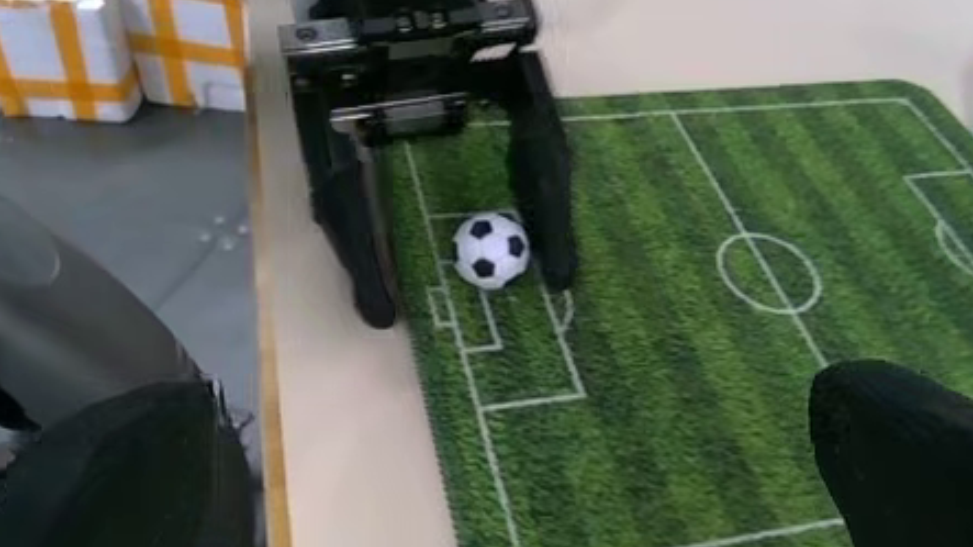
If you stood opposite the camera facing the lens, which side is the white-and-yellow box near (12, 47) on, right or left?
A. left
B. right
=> B
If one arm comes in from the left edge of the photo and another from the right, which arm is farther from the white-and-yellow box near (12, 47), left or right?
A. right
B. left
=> A
